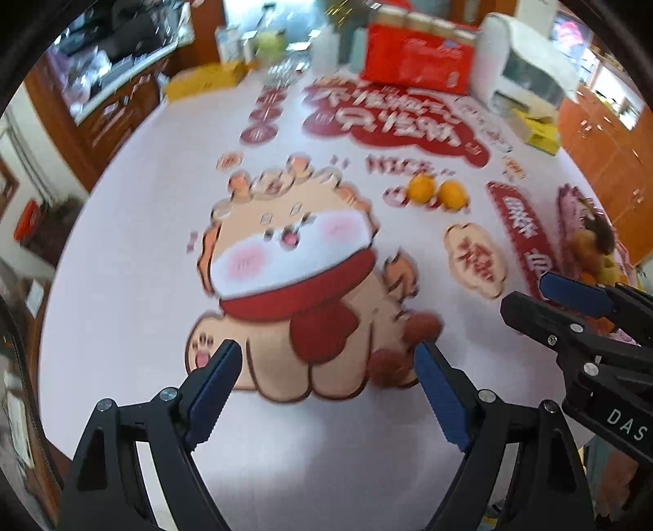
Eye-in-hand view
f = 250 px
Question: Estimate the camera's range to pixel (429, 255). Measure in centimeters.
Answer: Roughly 23 centimeters.

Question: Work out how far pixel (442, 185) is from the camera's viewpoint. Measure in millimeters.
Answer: Roughly 247 millimeters.

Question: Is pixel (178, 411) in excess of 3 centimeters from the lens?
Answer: Yes.

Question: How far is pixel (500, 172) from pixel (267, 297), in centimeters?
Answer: Roughly 40 centimeters.

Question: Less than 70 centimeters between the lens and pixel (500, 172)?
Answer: Yes.

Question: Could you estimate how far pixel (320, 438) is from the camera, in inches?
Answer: Roughly 6 inches.

